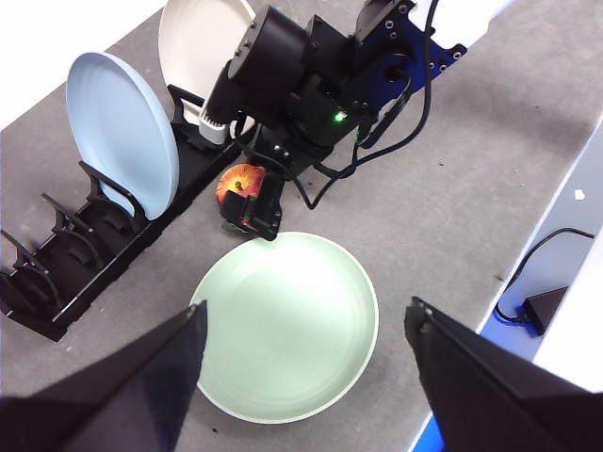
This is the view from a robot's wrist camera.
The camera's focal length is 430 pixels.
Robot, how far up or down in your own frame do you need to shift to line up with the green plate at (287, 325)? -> down 0.183 metres
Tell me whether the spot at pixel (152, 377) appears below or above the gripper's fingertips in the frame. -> below
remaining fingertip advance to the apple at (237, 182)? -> 0.362 metres
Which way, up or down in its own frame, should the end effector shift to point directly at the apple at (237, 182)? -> down
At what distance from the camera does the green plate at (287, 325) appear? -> 0.449 metres
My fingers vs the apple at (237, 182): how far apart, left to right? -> left 0.081 metres
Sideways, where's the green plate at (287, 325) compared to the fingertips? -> left 0.022 metres
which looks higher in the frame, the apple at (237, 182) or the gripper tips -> the apple at (237, 182)
